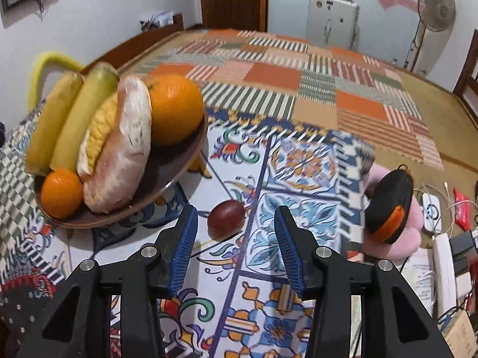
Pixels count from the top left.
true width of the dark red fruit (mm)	24
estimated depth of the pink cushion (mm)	238
